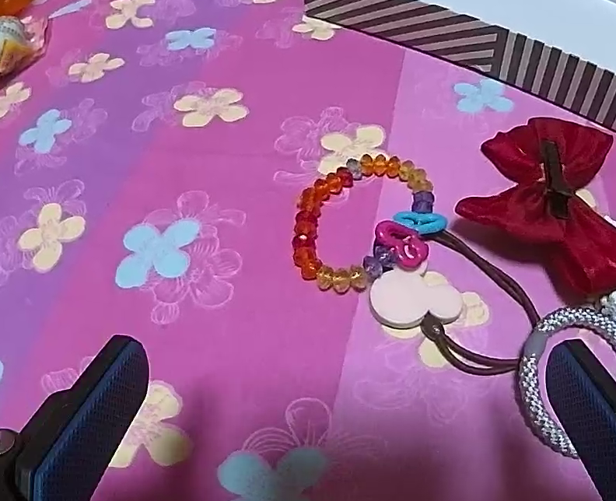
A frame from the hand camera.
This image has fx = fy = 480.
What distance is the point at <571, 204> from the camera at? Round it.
18 centimetres
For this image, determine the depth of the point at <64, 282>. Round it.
20 centimetres
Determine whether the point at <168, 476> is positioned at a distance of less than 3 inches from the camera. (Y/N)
N
